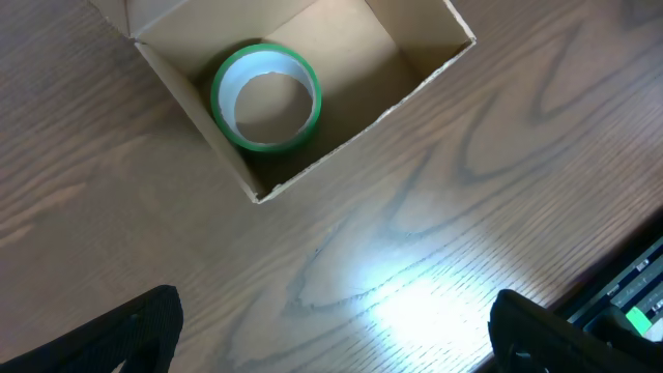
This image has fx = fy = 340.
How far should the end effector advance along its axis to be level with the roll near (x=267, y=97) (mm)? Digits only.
257
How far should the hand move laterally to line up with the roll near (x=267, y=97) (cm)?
left: 6.3
